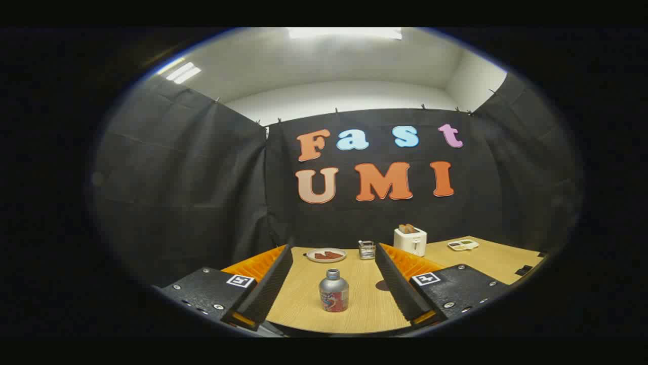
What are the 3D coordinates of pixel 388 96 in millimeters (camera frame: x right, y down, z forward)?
(635, -1126, 1405)

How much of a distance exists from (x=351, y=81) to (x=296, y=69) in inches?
25.85

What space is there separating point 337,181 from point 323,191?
5.00 inches

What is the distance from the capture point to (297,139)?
128.9cm

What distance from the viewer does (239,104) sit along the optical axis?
72.38 inches

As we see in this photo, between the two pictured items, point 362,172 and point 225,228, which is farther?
point 362,172

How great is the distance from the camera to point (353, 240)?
103.7 cm

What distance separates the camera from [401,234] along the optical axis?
717mm

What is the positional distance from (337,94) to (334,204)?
1.364 meters

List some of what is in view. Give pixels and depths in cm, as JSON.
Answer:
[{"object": "desk", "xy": [364, 299], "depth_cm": 39.8}, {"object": "coaster", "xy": [381, 285], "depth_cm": 47.3}, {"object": "plate", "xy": [326, 255], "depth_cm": 83.7}, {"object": "cup", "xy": [366, 249], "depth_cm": 76.2}, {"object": "toaster", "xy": [410, 240], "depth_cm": 63.6}, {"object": "upright bottle", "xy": [333, 291], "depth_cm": 34.2}]

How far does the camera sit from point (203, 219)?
2.402 feet

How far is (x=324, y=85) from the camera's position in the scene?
158.7 centimetres

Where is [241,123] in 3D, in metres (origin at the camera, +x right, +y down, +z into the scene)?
(-0.656, -0.563, 1.036)

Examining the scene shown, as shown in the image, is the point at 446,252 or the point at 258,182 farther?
the point at 258,182

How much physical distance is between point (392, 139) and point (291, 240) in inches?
43.88

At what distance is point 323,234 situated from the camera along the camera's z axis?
3.621ft

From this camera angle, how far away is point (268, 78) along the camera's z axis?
57.55 inches
